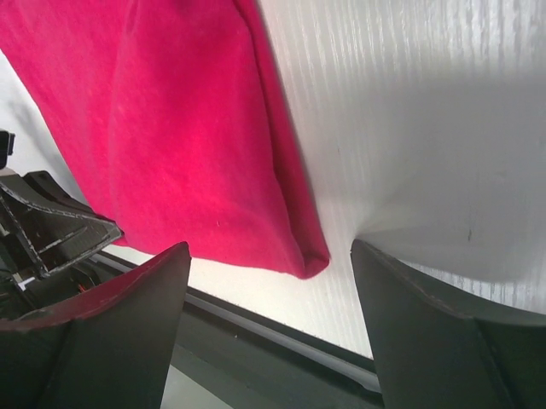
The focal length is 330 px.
direct distance the spot at (x=127, y=265)–the spot at (x=101, y=139) (cm) = 19.0
the spot at (x=119, y=199) depth from viewpoint (cm) = 24.2
the spot at (x=445, y=88) distance from lens (cm) = 10.4
the spot at (x=127, y=265) or the spot at (x=339, y=33) in front = spot at (x=339, y=33)
more distant: the spot at (x=198, y=65) or the spot at (x=101, y=139) = spot at (x=101, y=139)
depth at the spot at (x=235, y=285) (cm) = 24.4
the spot at (x=445, y=88) to the spot at (x=198, y=65) dist (cm) = 9.8
